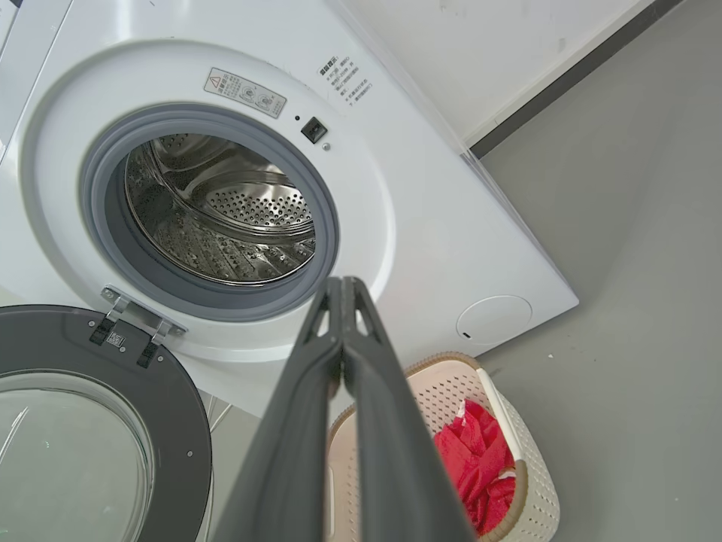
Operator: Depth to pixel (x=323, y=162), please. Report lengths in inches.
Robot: 17.3 in.
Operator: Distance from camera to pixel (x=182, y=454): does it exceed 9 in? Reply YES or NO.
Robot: YES.
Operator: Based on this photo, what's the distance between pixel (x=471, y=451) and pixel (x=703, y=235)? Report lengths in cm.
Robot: 45.0 cm.
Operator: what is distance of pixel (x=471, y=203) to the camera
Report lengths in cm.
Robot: 46.2 cm.
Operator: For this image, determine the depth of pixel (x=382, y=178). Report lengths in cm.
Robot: 43.7 cm.
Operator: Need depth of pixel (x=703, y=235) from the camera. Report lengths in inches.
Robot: 21.5 in.
